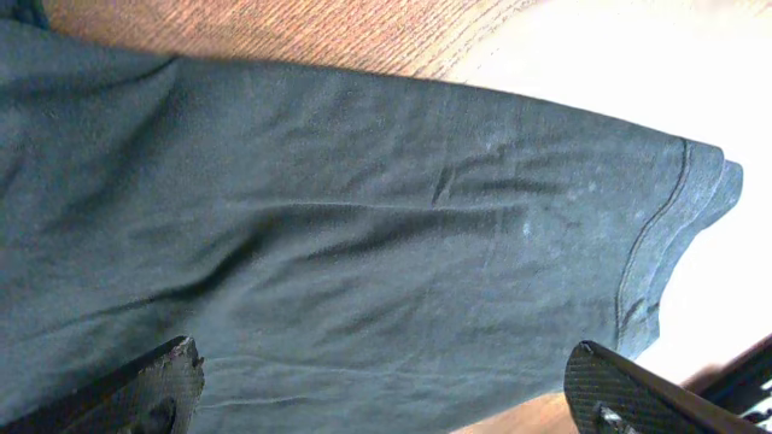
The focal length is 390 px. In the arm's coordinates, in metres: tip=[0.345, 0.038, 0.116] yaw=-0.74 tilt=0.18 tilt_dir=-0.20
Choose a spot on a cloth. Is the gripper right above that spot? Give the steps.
Cloth: at (390, 230)
Spot straight below the gripper: (347, 205)
Error right in the picture: about 0.023 m
Error up in the picture: about -0.015 m
Picture right, in the arm's axes = (cos(yaw), sin(yaw)) = (cos(-0.74), sin(-0.74)) = (0.738, -0.674)
Picture up, in the arm's axes = (-sin(yaw), cos(yaw)) = (0.674, 0.738)
Move = error right * picture right + error up * picture up = 0.023 * (0.738, -0.674) + (-0.015) * (0.674, 0.738) = (0.007, -0.027) m
New position = tip + move = (0.345, 0.038) + (0.007, -0.027) = (0.352, 0.011) m
Length of the move = sqrt(0.007^2 + (-0.027)^2) = 0.028 m
Lined up (within 0.02 m)? 0.028 >= 0.02, so no
